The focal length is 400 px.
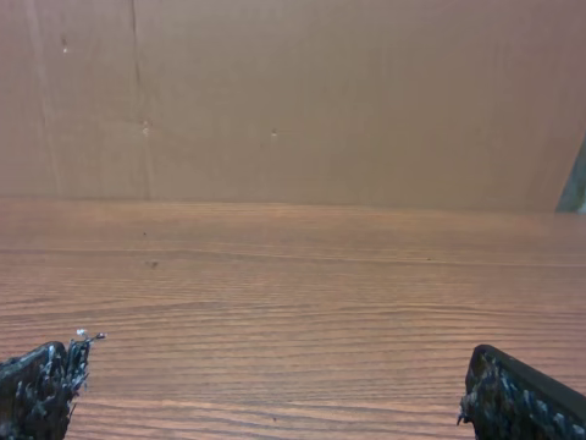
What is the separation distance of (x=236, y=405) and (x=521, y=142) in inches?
22.35

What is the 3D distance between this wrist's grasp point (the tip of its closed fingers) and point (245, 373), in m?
0.25

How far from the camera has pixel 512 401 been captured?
3.18 inches

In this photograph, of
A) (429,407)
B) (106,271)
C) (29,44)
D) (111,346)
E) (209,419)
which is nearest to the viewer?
(209,419)

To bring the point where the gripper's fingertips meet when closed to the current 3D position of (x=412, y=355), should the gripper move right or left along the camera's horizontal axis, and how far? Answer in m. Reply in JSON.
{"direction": "right", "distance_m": 0.108}

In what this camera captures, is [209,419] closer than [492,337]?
Yes

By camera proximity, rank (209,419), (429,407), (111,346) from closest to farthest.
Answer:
1. (209,419)
2. (429,407)
3. (111,346)

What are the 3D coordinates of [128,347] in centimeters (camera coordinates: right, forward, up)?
(-14.3, 33.9, -11.1)

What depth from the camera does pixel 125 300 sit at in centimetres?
39.7

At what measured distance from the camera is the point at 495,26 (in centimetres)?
54.5

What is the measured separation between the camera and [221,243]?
0.51 metres

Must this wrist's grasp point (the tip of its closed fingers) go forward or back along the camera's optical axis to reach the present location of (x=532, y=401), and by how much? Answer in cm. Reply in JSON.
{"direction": "back", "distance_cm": 2.0}

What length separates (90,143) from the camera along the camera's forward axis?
584 mm

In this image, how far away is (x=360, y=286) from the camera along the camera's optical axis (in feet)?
1.44

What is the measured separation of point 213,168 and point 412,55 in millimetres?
330

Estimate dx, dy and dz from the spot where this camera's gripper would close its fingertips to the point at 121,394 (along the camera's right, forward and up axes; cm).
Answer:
(-12.7, 20.1, -9.8)

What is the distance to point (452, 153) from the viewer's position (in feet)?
2.03

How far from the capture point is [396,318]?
0.40 meters

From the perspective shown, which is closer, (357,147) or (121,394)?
(121,394)

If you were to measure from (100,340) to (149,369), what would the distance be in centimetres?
6.2

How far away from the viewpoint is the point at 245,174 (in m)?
0.62

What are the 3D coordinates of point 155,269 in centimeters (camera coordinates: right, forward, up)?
(-15.7, 44.7, -5.7)

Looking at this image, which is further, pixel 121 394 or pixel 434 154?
pixel 434 154

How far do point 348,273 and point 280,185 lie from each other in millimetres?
216

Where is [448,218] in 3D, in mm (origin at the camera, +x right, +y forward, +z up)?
(237, 614, 3)

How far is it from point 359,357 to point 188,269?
0.22 m

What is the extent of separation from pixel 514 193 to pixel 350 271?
35.7 centimetres
